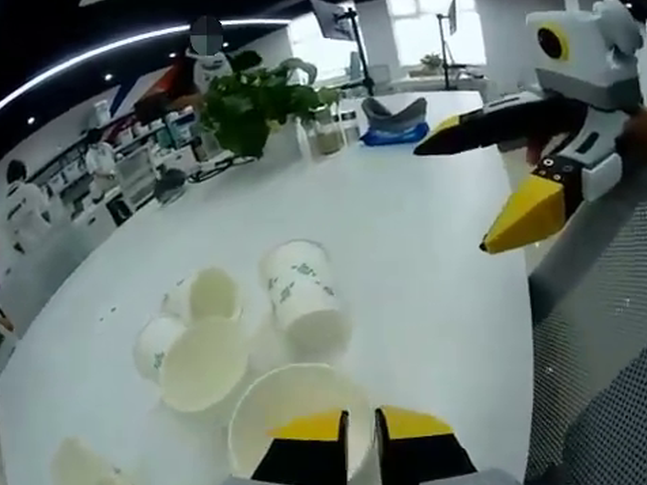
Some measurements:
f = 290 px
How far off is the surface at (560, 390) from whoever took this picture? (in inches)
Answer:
5.6 inches.
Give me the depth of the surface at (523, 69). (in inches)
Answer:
125.2 inches.
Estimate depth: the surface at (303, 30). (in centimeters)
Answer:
448.8 centimeters.
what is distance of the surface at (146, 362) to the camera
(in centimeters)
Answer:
20.9 centimeters.
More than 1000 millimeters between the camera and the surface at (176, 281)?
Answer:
No.
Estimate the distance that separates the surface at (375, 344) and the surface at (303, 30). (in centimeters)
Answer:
602.5 centimeters.
